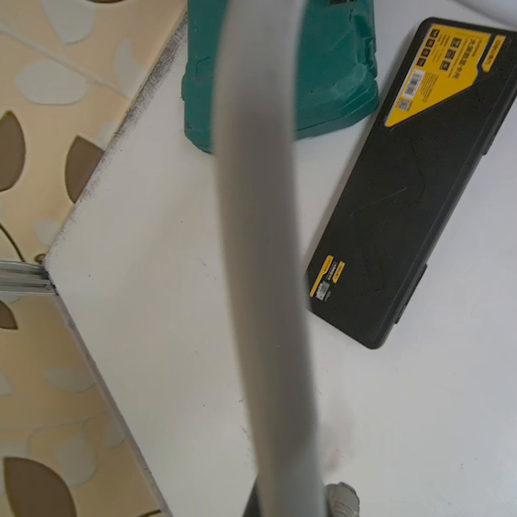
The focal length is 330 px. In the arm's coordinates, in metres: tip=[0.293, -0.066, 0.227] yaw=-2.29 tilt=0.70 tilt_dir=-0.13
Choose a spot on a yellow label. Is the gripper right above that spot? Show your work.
Yellow label: pixel (436, 72)
Spot straight below the gripper: (395, 376)
Gap right in the image: about 0.042 m
Gap up in the image: about 0.225 m
Image right, in the arm's axes = (cos(yaw), sin(yaw)) = (cos(-2.29), sin(-2.29)) = (-0.659, -0.752)
Image up, in the arm's axes = (-sin(yaw), cos(yaw)) = (0.752, -0.659)
Move = gap right * image right + gap up * image up = 0.042 * (-0.659, -0.752) + 0.225 * (0.752, -0.659) = (0.142, -0.180) m
New position = tip + move = (0.293, -0.066) + (0.142, -0.180) = (0.435, -0.246) m
Length of the move = sqrt(0.142^2 + (-0.180)^2) = 0.229 m
Lined up (within 0.02 m)? 0.229 >= 0.02, so no
